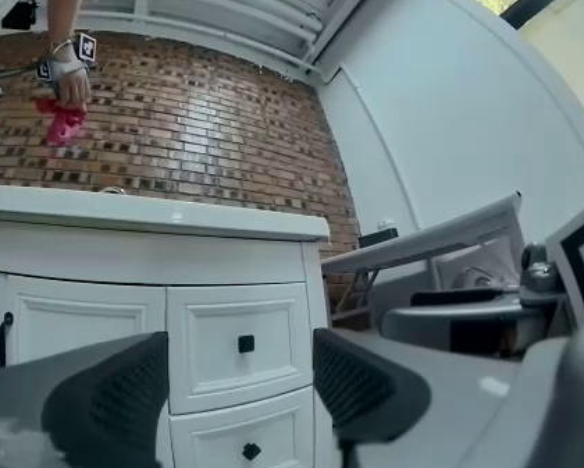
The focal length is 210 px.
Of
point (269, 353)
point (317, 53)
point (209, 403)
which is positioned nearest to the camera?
point (209, 403)

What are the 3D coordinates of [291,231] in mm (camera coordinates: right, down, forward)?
(-1, -4, 442)

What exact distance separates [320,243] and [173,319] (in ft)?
1.19

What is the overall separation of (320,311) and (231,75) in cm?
151.3

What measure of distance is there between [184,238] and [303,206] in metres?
0.85

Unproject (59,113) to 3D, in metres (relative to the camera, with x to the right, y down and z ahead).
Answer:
(-0.508, -0.279, 0.242)

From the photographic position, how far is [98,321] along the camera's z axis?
0.23 meters

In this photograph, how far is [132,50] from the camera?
0.82 meters

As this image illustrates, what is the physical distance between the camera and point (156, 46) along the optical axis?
92.7 centimetres

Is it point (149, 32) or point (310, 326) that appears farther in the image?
point (149, 32)

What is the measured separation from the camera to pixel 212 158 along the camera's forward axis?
3.022 feet

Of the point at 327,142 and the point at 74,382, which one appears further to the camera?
the point at 327,142

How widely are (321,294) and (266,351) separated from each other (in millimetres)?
178

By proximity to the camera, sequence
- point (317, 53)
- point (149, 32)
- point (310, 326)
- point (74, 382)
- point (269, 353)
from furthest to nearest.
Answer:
point (317, 53) → point (149, 32) → point (310, 326) → point (269, 353) → point (74, 382)

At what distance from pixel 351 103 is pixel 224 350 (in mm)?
1640

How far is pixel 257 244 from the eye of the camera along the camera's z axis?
429mm

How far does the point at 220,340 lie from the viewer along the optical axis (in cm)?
33.1

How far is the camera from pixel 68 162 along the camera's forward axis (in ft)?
1.74

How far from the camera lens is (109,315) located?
238 mm

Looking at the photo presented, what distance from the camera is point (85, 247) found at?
0.24 m

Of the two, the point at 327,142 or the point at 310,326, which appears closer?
the point at 310,326

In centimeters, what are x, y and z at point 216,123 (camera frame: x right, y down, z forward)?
(-38.7, -60.6, 99.5)

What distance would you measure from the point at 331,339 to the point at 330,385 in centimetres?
2.0
